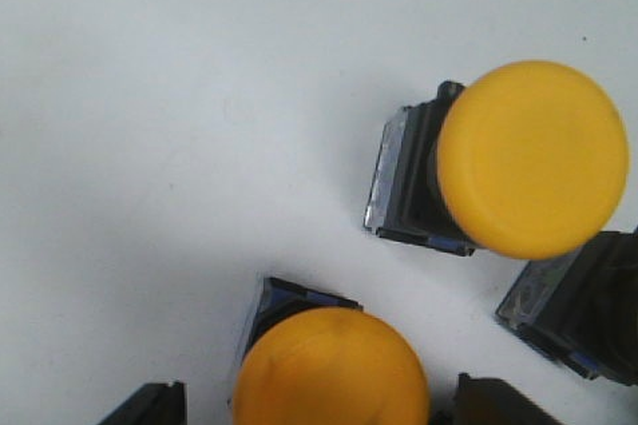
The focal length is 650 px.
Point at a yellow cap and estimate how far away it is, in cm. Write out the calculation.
Position in the image: (534, 140)
Opposite edges: (532, 62), (532, 258)
Apparent span = 258 - 62 = 196 px
Physical span ≈ 3.8 cm
Depth = focal length * physical span / apparent span = 650 * 3.8 / 196 = 12.6 cm
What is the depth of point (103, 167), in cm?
18.4
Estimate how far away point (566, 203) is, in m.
0.129
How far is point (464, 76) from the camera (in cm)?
20.0
